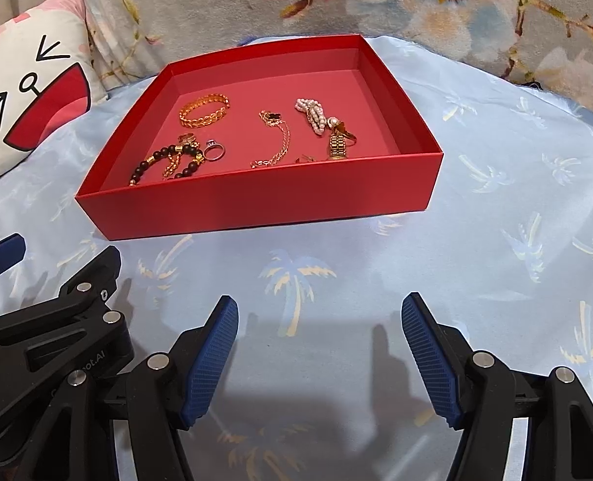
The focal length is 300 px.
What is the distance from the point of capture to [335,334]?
0.479 ft

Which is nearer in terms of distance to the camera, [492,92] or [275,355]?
[275,355]

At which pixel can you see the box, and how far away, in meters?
(268,201), 0.180 meters

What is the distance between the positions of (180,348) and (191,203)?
0.371 ft

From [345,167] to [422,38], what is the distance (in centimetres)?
29.2

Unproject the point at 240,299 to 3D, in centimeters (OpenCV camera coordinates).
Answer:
(-3.1, 3.3, 16.5)

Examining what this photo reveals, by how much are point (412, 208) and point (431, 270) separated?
0.156 ft

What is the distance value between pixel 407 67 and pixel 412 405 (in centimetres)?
33.6

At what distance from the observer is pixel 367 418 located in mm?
115

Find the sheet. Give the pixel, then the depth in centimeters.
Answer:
[513, 214], 18.0 centimeters

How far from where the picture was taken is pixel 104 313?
93mm

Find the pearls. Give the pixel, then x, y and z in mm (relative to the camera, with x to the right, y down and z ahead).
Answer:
(312, 114), at (13, -113, 254)

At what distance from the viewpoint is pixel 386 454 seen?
102 mm

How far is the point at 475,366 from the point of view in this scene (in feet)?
0.218

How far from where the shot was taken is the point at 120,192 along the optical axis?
0.547 feet

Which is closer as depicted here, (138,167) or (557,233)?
(557,233)

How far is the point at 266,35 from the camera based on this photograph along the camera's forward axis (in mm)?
372

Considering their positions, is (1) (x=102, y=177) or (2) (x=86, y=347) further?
(1) (x=102, y=177)

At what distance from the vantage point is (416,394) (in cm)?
11.9

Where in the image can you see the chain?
(288, 136)

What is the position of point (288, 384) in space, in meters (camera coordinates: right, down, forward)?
(-0.004, 0.067, 0.130)

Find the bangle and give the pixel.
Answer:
(204,109)
